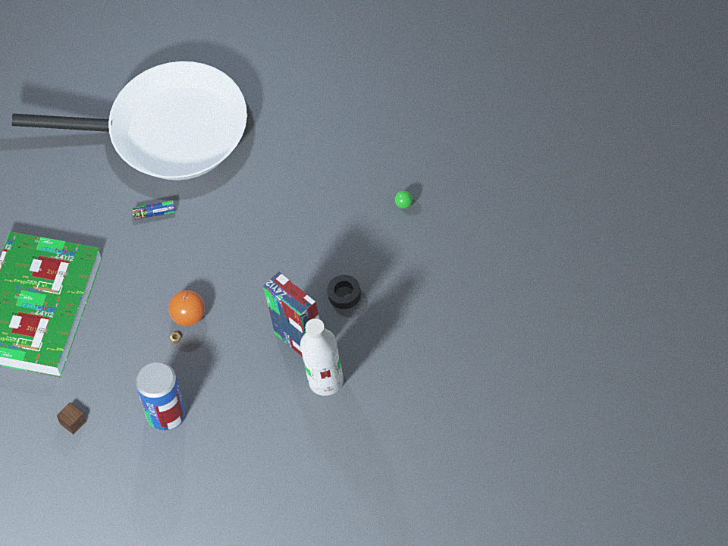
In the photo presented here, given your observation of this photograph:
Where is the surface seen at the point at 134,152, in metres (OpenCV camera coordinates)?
(-0.397, -0.208, 5.483)

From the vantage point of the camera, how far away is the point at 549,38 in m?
5.529

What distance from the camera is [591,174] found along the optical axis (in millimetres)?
5379

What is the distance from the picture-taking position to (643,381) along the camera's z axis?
516.8cm

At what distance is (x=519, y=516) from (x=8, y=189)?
3.582ft

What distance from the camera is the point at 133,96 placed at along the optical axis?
5.517m

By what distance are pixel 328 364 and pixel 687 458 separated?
1.956 feet

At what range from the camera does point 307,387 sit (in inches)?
205.49

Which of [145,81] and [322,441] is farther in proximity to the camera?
[145,81]

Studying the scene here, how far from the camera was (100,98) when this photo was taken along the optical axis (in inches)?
218.59

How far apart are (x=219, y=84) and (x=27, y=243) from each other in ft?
1.462

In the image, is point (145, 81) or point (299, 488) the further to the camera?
point (145, 81)

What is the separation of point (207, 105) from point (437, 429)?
2.509 ft

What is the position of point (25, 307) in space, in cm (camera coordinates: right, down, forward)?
(-56.7, 5.8, 530.9)

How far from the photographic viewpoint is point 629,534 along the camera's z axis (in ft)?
16.503

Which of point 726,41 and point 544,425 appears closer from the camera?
point 544,425

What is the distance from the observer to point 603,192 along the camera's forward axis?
5.359 m
